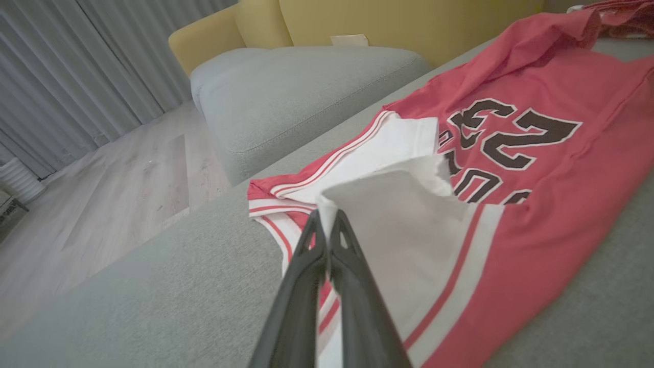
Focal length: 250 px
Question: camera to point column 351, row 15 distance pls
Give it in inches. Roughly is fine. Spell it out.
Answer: thirty-three inches

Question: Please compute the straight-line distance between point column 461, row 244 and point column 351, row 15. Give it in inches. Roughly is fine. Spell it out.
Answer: thirty-seven inches

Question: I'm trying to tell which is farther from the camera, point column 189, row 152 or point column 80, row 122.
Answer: point column 80, row 122

